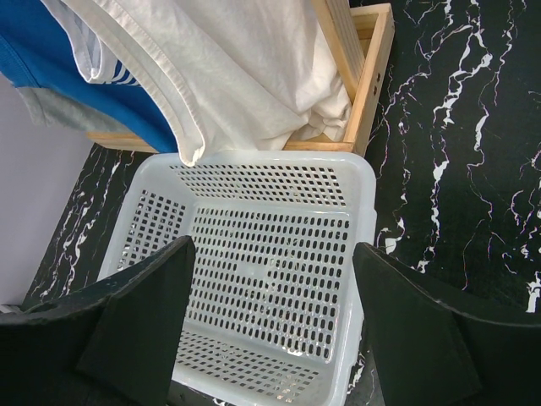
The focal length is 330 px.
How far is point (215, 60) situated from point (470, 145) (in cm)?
31.6

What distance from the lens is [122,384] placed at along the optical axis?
0.082m

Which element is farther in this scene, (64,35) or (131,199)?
(131,199)

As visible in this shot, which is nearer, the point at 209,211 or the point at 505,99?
the point at 505,99

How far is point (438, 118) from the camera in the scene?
0.428m

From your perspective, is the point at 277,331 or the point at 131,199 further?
the point at 131,199

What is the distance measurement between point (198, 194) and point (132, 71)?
0.278 m

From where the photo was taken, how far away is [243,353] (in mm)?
407

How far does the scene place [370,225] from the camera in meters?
0.315

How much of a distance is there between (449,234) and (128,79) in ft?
1.206

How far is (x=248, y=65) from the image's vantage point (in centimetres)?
32.3

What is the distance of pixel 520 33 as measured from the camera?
0.418 metres

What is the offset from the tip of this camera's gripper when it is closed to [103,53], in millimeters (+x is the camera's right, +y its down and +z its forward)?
(-129, -136, 102)

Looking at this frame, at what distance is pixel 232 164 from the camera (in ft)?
1.386

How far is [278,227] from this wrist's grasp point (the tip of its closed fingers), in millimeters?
323

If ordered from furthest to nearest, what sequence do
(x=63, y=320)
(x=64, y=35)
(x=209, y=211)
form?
(x=209, y=211) → (x=64, y=35) → (x=63, y=320)

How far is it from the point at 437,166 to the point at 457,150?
0.030 m

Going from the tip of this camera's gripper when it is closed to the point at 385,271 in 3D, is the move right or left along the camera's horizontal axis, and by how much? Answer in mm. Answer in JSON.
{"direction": "right", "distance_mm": 38}

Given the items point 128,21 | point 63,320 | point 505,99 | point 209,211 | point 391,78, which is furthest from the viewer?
point 209,211

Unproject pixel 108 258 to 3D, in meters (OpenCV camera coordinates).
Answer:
(-0.227, 0.071, 0.453)

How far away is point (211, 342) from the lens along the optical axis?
1.423 feet

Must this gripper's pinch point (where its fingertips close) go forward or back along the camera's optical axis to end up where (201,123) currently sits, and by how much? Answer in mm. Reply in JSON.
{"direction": "forward", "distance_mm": 182}

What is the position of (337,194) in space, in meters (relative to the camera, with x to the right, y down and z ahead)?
(0.078, -0.015, 0.406)

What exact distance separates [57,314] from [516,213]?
0.422 m

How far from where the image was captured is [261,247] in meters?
0.471

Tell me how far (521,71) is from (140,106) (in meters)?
0.476

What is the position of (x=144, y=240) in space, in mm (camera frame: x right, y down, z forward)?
(-190, 50, 488)
